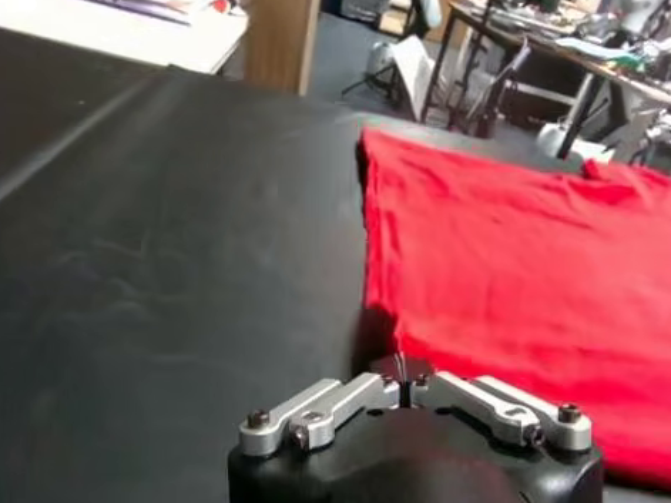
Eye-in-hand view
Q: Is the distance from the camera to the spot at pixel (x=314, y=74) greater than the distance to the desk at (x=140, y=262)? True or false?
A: True.
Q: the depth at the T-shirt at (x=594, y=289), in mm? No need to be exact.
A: The camera depth at the T-shirt at (x=594, y=289) is 360 millimetres.
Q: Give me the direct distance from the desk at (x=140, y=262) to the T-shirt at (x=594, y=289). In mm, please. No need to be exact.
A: The real-world distance between the desk at (x=140, y=262) and the T-shirt at (x=594, y=289) is approximately 336 millimetres.
